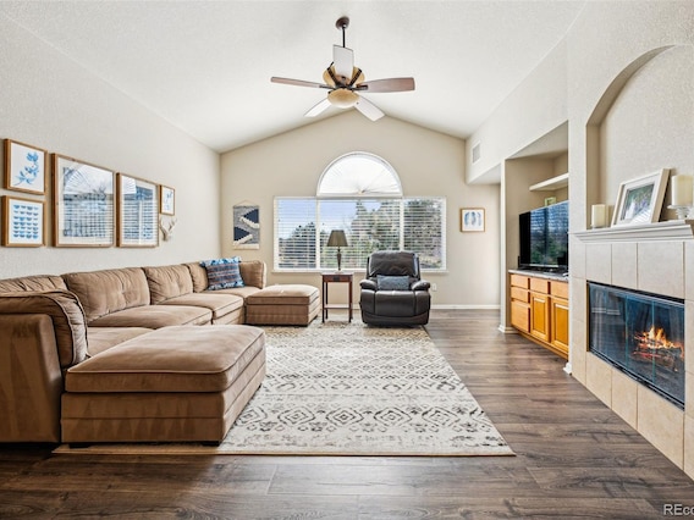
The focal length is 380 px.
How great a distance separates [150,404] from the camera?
2.00 meters

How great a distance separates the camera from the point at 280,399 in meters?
2.63

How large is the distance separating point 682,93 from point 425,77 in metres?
3.12

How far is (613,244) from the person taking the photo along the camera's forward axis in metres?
2.45

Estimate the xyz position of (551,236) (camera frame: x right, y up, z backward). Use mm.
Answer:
(2173, 253, -3998)

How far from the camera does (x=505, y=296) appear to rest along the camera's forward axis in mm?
4852

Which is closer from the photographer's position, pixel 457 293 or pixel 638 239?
pixel 638 239

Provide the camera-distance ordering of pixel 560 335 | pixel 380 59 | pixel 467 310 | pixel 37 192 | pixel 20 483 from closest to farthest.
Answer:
pixel 20 483 → pixel 37 192 → pixel 560 335 → pixel 380 59 → pixel 467 310

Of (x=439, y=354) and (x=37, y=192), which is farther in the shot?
(x=439, y=354)

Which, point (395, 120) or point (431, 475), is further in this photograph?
point (395, 120)

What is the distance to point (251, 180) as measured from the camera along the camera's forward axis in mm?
6805

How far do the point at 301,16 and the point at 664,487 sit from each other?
4.25 m

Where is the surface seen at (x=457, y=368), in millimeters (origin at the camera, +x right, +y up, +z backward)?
(969, -946, -3310)

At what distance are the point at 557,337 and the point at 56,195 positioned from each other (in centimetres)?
468

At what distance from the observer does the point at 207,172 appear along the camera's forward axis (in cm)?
632

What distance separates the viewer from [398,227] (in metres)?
6.70

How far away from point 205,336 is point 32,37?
2732 millimetres

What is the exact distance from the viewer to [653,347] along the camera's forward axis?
2.10 meters

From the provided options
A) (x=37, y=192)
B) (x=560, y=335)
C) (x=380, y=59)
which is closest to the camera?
(x=37, y=192)

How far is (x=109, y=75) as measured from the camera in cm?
375

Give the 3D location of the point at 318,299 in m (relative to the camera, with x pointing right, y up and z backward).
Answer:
(-0.43, -0.61, -5.80)

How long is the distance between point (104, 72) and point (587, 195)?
4.47m

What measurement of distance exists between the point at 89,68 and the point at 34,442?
325cm
